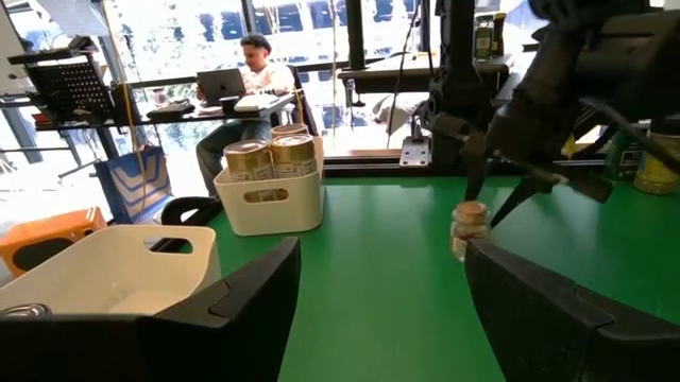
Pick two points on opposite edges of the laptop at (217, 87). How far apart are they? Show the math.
Physical size ≈ 28.1 cm
Edges: (201, 90), (243, 83)
Apparent size = √((243 − 201)² + (90 − 83)²) = 43 px
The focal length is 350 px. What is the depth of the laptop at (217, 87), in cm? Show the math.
Distance = focal length × physical size / apparent size = 350 × 28.1 / 43 = 228.7 cm
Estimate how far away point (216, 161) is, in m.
2.411
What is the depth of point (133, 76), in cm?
331.6
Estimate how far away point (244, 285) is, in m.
0.072
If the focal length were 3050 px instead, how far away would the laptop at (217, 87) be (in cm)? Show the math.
Distance = focal length × physical size / apparent size = 3050 × 28.1 / 43 = 1993.1 cm
